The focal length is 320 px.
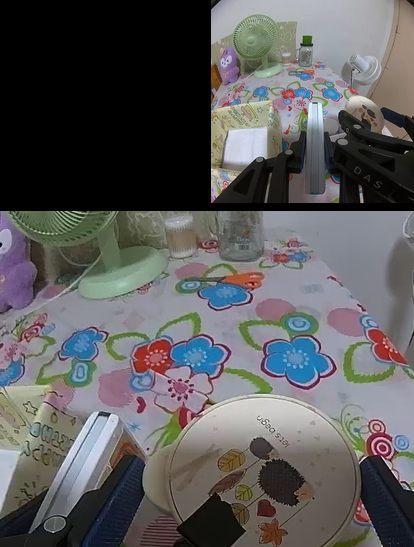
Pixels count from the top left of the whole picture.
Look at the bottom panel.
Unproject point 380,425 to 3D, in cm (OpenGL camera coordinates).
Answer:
(16.1, -4.5, -26.3)

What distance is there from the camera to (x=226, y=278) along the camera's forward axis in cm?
48.7

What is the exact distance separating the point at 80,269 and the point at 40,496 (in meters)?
0.61

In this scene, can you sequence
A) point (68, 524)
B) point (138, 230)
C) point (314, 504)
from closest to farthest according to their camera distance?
point (68, 524) → point (314, 504) → point (138, 230)

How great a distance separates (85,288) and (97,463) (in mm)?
468

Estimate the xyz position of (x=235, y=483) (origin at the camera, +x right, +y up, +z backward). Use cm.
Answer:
(1.0, -3.8, -11.0)

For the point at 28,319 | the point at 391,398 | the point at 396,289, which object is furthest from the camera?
the point at 396,289

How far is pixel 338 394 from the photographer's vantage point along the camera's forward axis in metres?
0.30

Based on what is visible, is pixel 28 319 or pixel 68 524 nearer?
pixel 68 524

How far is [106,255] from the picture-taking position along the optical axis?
20.44 inches

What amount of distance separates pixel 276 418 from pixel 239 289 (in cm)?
36.5

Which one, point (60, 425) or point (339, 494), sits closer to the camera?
point (339, 494)

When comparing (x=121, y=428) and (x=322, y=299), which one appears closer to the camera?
(x=121, y=428)

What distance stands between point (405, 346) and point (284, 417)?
3.366 feet

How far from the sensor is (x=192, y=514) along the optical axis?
0.10m

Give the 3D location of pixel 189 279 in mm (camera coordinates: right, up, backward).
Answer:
(-32, 163, -505)

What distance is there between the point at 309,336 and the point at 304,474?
0.28 m

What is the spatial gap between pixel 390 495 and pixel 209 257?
0.54 m

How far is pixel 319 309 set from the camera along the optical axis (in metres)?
0.40

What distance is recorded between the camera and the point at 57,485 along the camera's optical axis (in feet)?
0.42

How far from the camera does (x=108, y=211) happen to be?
39.3 cm

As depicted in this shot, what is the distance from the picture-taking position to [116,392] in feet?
1.13

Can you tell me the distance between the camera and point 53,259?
2.011 feet
